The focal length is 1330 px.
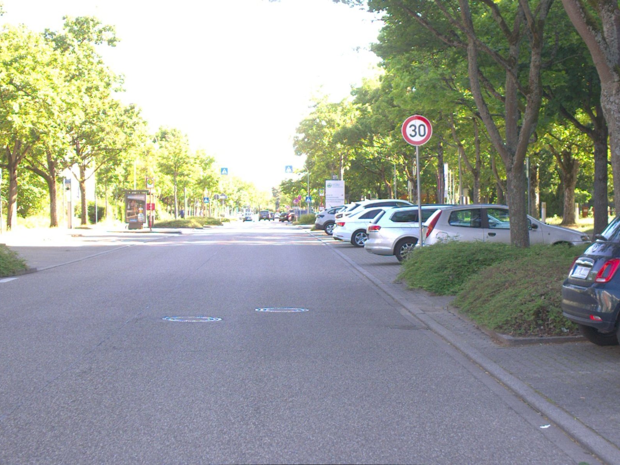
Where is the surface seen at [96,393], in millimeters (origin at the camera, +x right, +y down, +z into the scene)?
(-1732, 1294, 10769)

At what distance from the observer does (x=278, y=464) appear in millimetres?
7863

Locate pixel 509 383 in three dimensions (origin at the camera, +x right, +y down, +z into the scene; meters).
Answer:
(1.75, 1.32, 11.66)

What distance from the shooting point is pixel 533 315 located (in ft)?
48.4

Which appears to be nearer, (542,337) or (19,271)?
(542,337)

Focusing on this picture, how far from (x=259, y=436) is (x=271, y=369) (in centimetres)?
360

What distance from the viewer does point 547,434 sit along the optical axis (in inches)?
357

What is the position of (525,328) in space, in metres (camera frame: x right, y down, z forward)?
(2.37, 1.06, 14.64)

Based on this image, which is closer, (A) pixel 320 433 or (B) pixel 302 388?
(A) pixel 320 433

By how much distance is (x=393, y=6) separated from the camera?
2603 cm

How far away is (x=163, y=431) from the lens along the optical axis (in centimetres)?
885

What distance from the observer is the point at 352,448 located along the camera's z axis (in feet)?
27.6

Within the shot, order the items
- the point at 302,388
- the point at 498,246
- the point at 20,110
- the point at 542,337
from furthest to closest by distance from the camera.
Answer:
the point at 20,110
the point at 498,246
the point at 542,337
the point at 302,388

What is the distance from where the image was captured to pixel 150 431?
8.93 metres

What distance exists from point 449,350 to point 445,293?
7.13 metres

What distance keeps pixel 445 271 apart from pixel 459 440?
1350cm

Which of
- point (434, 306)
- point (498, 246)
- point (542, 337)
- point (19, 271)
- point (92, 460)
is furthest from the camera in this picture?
point (19, 271)

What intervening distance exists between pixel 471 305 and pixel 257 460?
1063 cm

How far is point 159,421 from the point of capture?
30.7 ft

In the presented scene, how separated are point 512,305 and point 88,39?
4734cm

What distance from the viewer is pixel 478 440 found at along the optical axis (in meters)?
8.75

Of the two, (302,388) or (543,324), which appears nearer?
(302,388)

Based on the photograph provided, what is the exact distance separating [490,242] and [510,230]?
12.4 feet
